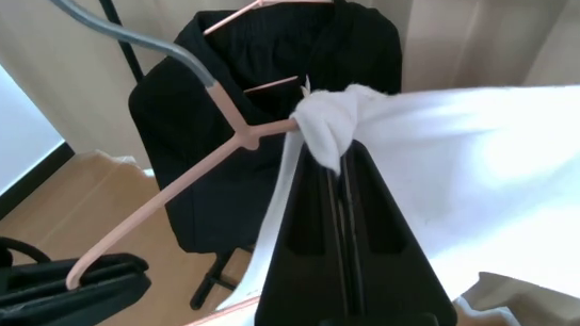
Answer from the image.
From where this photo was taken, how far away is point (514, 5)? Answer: About 48.8 centimeters.
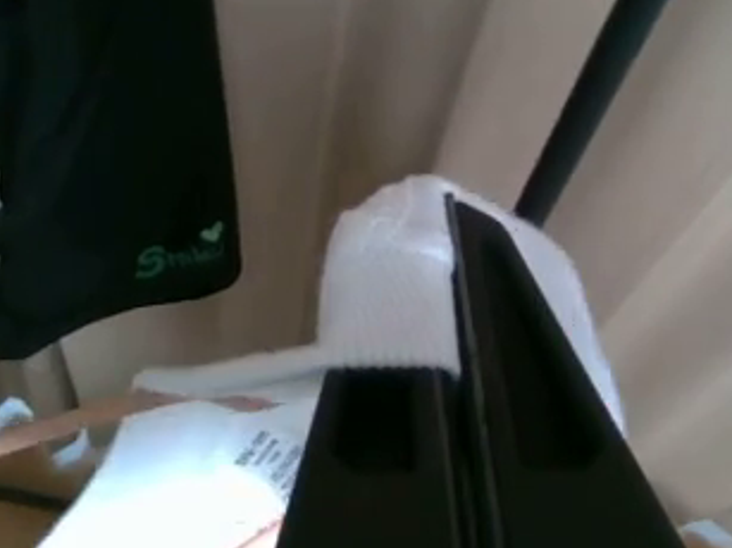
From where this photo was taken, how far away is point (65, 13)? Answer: About 45.0 centimeters.
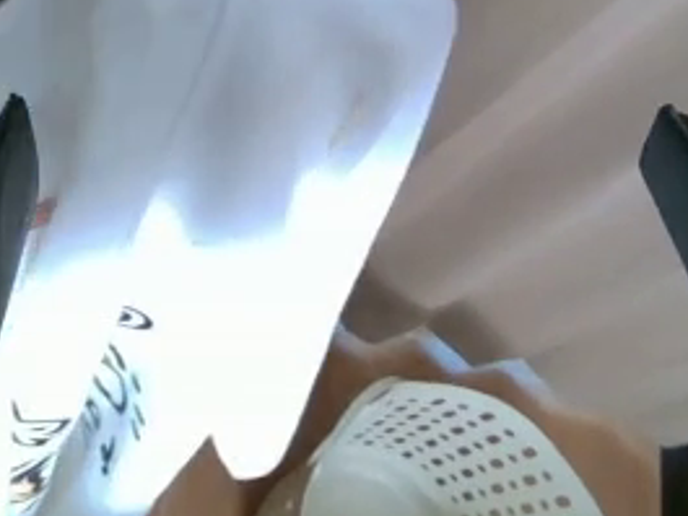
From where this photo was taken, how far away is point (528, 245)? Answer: About 105.4 centimeters.
